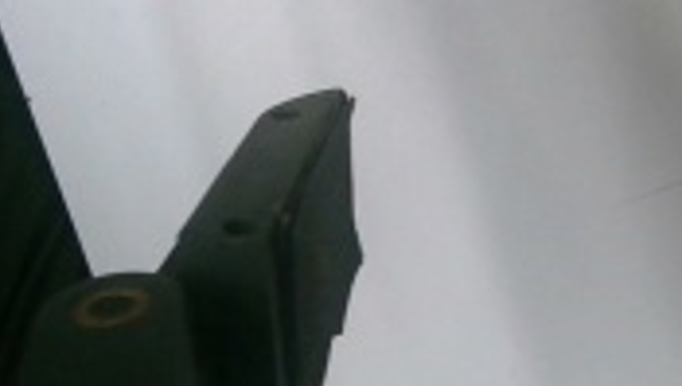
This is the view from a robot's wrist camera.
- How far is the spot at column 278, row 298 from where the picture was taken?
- 7.9 centimetres
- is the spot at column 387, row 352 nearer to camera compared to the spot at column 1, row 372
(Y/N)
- Y
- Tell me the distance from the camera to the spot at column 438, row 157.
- 34.8 centimetres
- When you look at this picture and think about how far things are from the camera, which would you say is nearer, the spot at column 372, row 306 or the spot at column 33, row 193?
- the spot at column 372, row 306
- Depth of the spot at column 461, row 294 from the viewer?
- 35.2 centimetres
